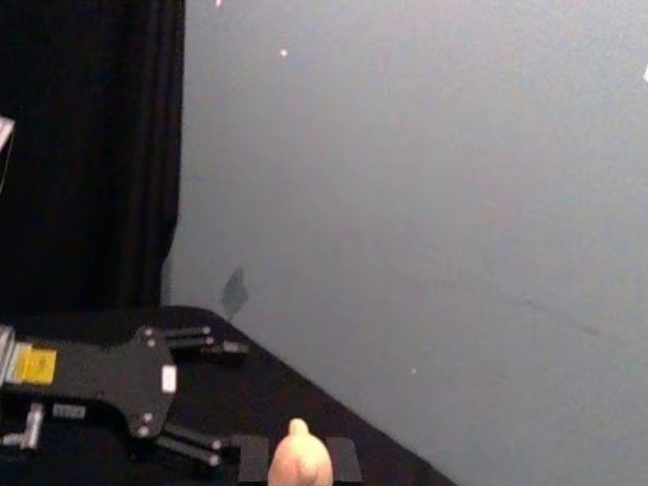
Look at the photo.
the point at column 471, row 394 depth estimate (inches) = 20.9
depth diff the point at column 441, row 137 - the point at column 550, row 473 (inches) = 3.0
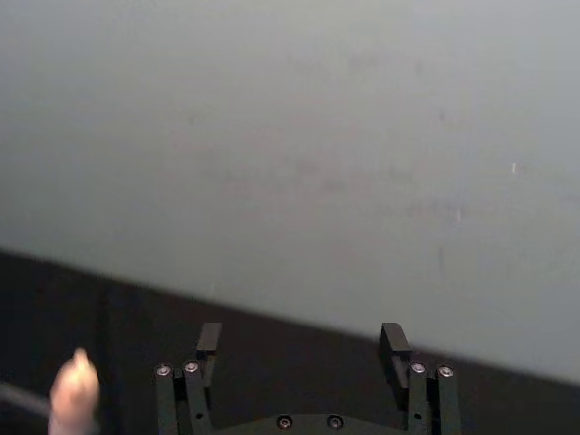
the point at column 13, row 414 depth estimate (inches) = 7.3
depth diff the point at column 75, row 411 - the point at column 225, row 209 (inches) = -11.5
